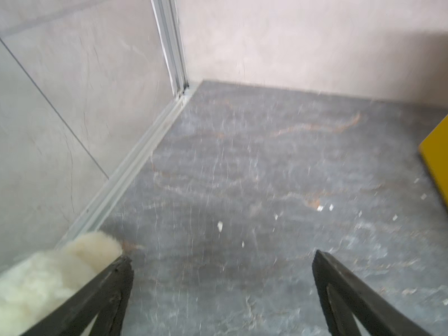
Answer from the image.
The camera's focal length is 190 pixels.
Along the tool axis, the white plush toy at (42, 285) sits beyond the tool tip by 1 centimetre.
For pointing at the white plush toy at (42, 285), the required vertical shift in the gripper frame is down.
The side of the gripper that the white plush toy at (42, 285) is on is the left.
